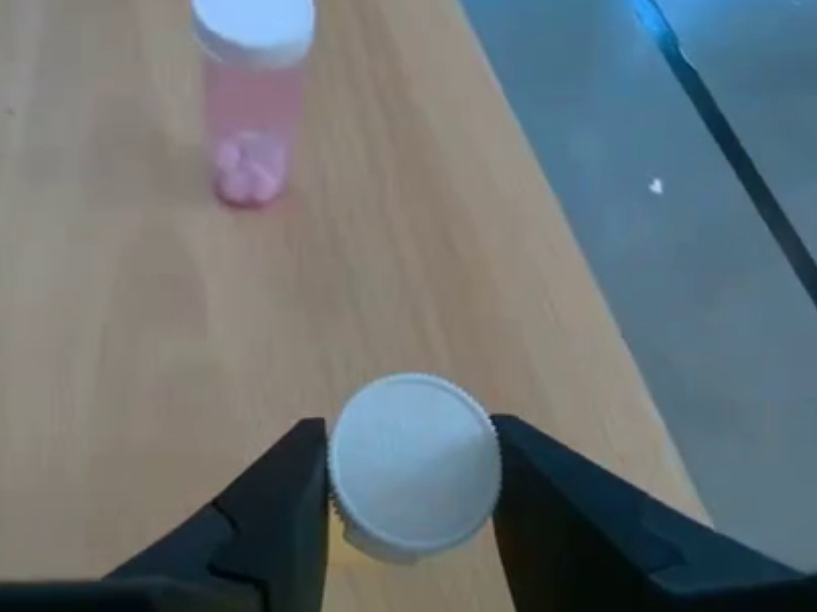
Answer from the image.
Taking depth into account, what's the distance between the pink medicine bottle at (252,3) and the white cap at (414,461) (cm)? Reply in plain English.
The distance is about 10cm.

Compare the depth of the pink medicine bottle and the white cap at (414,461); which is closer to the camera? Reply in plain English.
The white cap sits closer.

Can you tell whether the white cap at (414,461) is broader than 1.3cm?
yes

